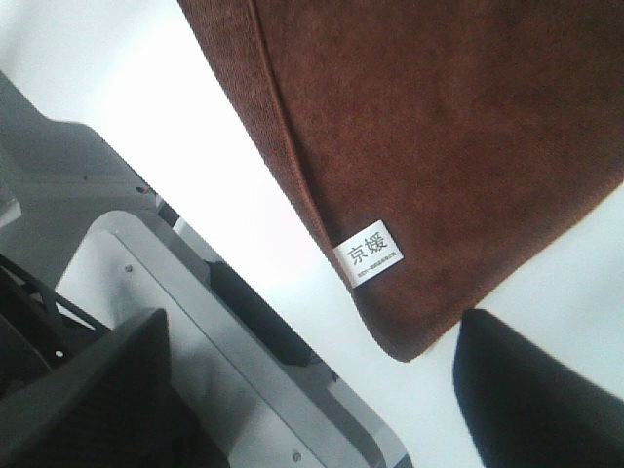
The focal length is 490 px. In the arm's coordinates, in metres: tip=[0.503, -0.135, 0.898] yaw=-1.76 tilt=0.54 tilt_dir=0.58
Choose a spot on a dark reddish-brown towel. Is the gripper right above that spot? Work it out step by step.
Dark reddish-brown towel: pixel (460, 122)
Spot straight below the gripper: (412, 281)
Gap right in the image ≈ 0.025 m
Gap up in the image ≈ 0.079 m
Image right, in the arm's axes = (cos(yaw), sin(yaw)) = (cos(-1.76), sin(-1.76)) = (-0.188, -0.982)
Image up, in the arm's axes = (-sin(yaw), cos(yaw)) = (0.982, -0.188)
Move = gap right × image right + gap up × image up = 0.025 × (-0.188, -0.982) + 0.079 × (0.982, -0.188) = (0.073, -0.039) m
Goal = tip + move = (0.503, -0.135) + (0.073, -0.039) = (0.576, -0.174) m
Distance to move = √(0.073² + (-0.039)²) = 0.083 m
Lined up (within 0.02 m)? 0.083 ≥ 0.02, so no
